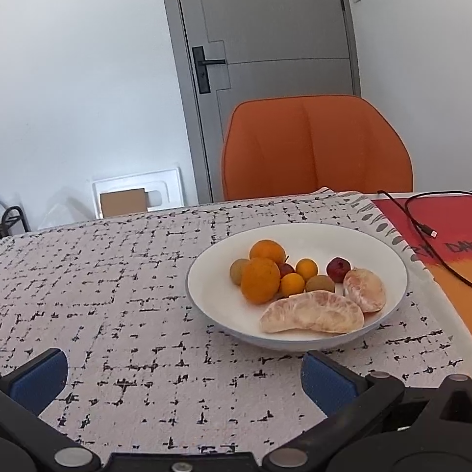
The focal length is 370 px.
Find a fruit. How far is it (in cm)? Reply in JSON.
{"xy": [260, 284], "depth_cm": 32.9}
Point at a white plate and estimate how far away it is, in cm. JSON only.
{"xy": [219, 300], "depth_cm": 34.4}
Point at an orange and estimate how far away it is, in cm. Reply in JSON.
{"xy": [292, 284], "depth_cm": 32.5}
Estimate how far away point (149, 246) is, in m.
0.505
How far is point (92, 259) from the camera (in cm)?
50.0
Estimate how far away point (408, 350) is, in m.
0.250
